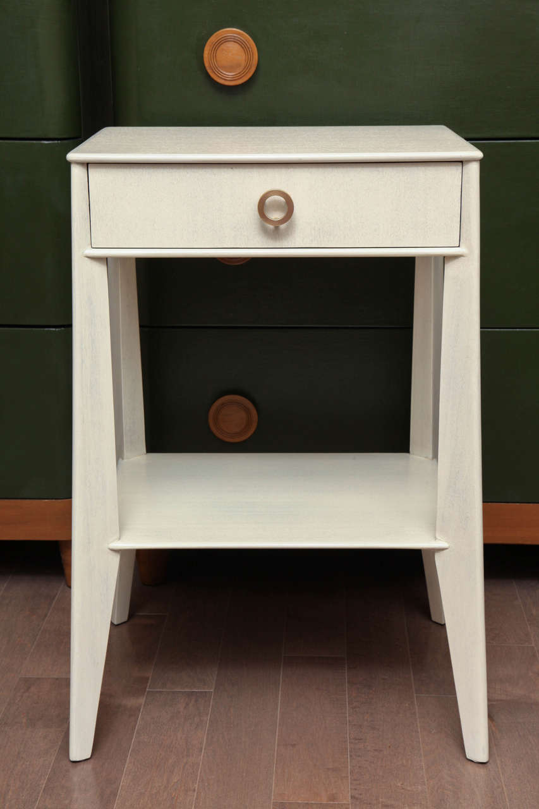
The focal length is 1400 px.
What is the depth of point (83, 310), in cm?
148.4
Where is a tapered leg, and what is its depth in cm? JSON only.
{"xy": [463, 481], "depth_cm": 152.6}
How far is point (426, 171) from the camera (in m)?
1.449
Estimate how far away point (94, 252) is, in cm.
146.9
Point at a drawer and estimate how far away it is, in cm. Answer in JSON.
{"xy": [241, 191], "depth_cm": 145.5}
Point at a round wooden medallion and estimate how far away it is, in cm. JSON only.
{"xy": [230, 55], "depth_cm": 170.6}
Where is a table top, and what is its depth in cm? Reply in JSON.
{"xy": [274, 145], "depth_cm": 150.2}
